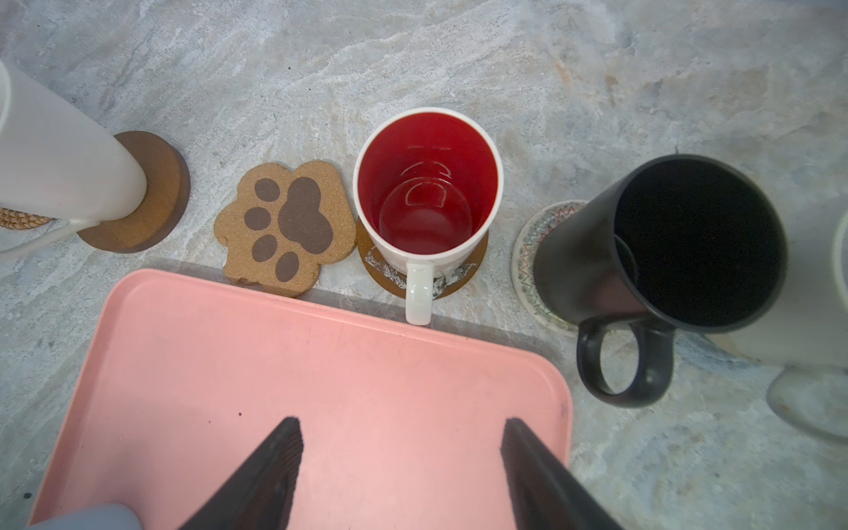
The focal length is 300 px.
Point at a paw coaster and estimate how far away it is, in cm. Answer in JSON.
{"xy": [285, 226], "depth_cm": 27.1}
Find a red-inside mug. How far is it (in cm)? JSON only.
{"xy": [427, 184], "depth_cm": 23.5}
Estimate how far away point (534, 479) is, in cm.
7.3
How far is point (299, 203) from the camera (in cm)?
27.4
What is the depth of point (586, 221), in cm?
17.0
